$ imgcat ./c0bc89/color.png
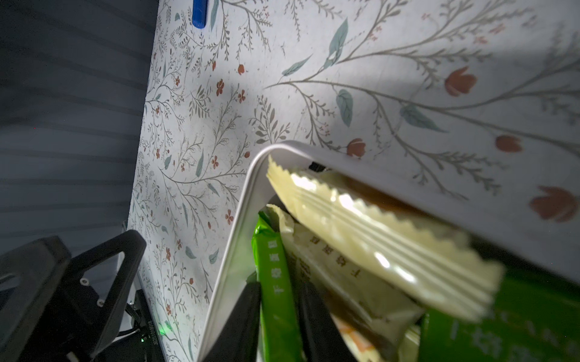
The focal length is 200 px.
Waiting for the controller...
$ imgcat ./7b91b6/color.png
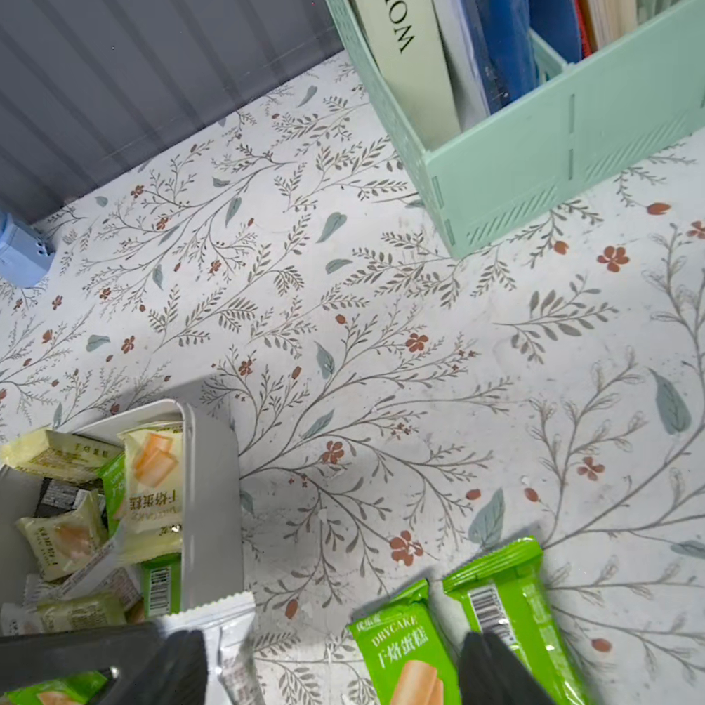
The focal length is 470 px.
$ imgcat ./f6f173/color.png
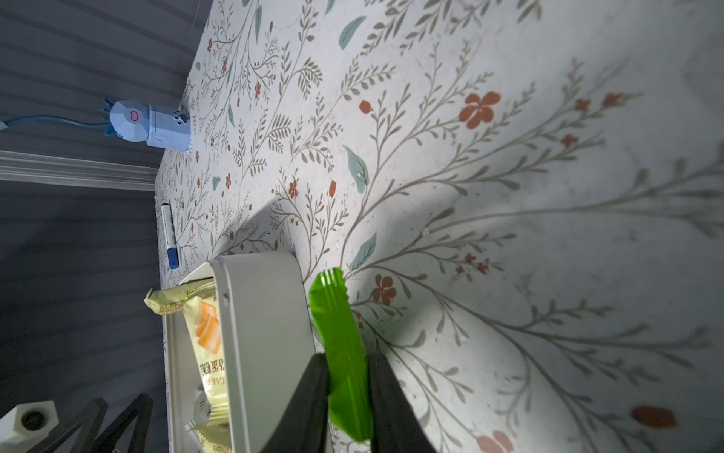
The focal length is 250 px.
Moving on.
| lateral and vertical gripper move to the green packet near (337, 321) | 0.005 meters to the left, 0.017 meters up |
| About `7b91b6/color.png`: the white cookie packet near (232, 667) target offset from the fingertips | 0.038 meters to the left, 0.073 meters down, 0.047 meters forward |
